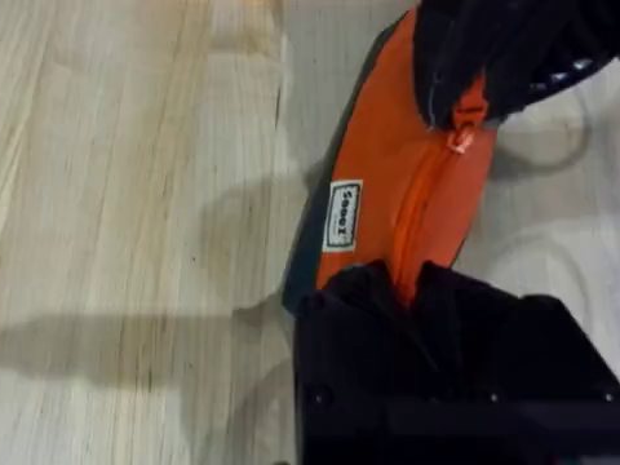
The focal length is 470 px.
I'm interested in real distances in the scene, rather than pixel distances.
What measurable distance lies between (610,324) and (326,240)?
21.3 centimetres

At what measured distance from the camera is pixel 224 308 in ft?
0.823

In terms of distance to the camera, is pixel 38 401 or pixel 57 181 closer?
pixel 38 401

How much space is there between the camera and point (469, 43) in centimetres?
15.7

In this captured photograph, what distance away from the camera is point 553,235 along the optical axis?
1.048 feet

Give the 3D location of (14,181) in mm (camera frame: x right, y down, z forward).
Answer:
(-156, -27, 241)

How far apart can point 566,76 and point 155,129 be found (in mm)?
204

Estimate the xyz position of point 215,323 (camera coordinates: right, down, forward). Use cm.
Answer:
(-5.1, 4.8, 24.7)

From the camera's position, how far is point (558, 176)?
0.334 metres

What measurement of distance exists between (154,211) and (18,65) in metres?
0.114

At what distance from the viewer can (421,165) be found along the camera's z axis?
20.0cm

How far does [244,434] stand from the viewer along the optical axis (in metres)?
0.236

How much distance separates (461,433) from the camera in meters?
0.089

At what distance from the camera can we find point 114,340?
0.763 ft

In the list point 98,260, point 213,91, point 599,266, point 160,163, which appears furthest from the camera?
point 599,266

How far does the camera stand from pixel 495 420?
0.292ft

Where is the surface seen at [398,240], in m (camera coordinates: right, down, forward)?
(0.037, 0.004, 0.199)

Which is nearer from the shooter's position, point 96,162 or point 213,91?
point 96,162

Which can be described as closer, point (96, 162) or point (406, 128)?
point (406, 128)

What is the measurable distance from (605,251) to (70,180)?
33.9 centimetres

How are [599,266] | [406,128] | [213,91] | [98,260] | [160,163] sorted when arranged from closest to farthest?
[406,128] → [98,260] → [160,163] → [213,91] → [599,266]

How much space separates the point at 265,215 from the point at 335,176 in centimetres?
6.2
